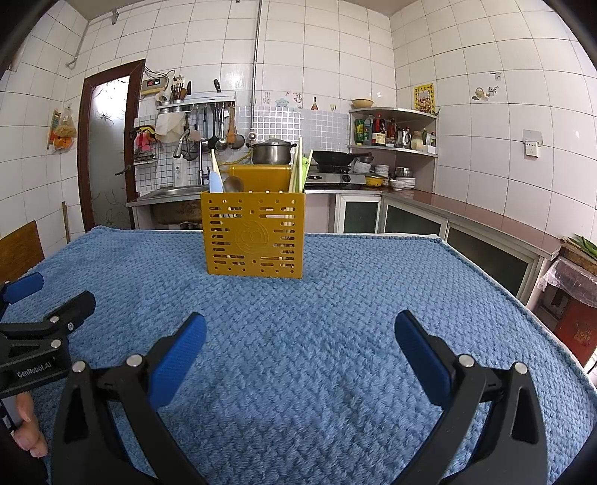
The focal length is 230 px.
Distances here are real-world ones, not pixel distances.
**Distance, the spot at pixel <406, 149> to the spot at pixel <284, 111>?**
approx 983mm

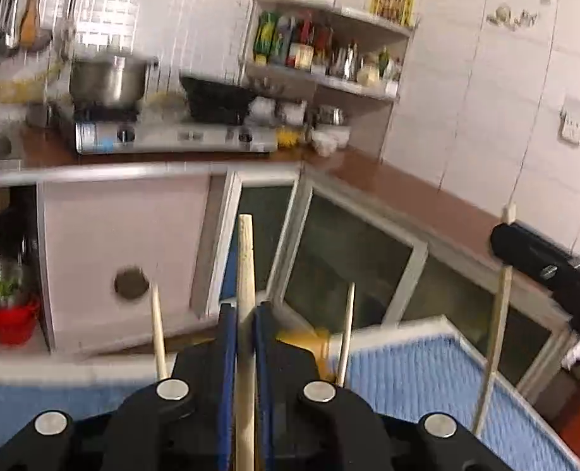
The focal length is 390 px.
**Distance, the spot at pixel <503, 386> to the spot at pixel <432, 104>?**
approx 1370mm

